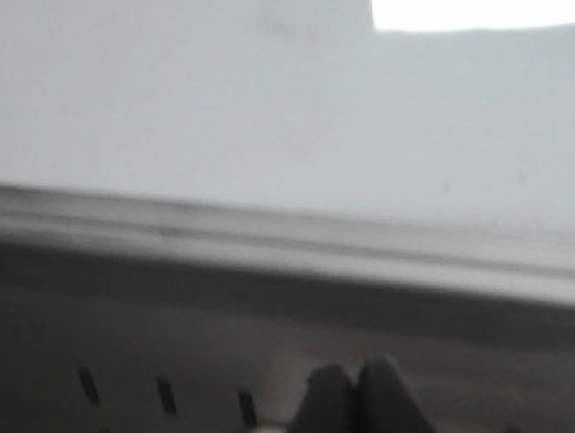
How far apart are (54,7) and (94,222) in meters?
0.08

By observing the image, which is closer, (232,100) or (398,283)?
(398,283)

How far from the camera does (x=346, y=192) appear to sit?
240 mm

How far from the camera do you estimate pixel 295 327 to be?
320 mm

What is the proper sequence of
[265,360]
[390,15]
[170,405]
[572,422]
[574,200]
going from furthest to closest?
1. [170,405]
2. [265,360]
3. [572,422]
4. [390,15]
5. [574,200]

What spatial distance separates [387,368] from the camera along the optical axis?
11.0 centimetres

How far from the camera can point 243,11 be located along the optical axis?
0.26 meters

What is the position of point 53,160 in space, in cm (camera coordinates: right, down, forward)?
(-7.7, -1.8, 26.7)

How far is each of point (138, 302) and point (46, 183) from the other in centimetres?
8.4

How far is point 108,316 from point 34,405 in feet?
0.28

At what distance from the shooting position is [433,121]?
0.776 ft

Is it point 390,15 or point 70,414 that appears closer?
point 390,15

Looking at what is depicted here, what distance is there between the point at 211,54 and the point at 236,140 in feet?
0.10

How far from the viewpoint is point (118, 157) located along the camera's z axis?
262mm

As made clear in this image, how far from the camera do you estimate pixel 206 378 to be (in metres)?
0.35

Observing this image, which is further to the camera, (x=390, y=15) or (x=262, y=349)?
(x=262, y=349)

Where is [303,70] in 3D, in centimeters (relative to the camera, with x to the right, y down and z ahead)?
(0.5, -4.7, 25.1)

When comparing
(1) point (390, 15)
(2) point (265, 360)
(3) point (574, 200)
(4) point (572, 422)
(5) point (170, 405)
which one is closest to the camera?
(3) point (574, 200)

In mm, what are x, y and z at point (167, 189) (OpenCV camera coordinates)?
(-39, -9, 255)

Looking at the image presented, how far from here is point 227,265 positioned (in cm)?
24.0

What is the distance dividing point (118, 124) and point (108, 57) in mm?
24

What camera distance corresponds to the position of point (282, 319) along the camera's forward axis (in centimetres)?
32.0

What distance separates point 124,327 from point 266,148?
13.6 centimetres
